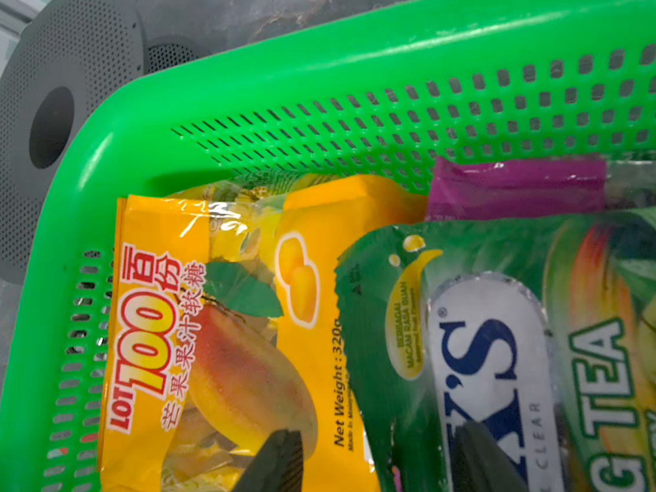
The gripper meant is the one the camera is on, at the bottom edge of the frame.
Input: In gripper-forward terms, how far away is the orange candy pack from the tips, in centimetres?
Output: 6.9 cm
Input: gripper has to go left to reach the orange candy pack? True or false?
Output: true
